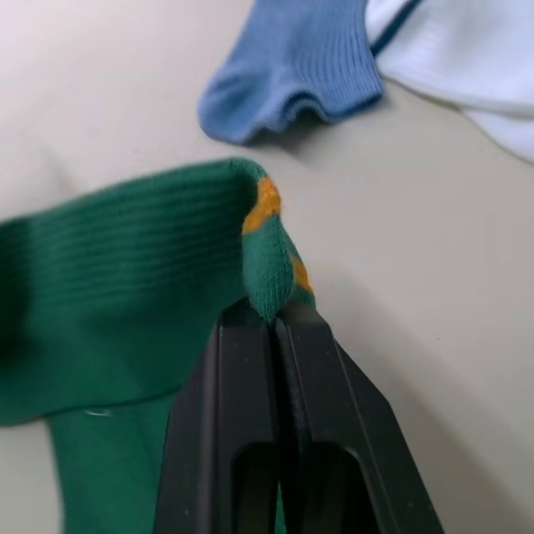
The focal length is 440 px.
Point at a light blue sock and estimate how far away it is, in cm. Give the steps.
Pixel: (302, 56)
Endpoints: (214, 78), (368, 49)
Size in pixels = sqrt((368 - 214)**2 + (78 - 49)**2) = 157 px
Actual size ~ 7.8 cm
Depth = focal length * actual size / size in pixels = 440 * 7.8 / 157 = 21.9 cm
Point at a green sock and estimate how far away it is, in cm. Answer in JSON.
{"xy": [75, 310], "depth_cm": 14.7}
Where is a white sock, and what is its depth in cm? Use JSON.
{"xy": [502, 60], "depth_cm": 17.4}
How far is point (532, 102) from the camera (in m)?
0.161
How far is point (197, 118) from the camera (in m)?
0.231
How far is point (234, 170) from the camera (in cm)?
9.4
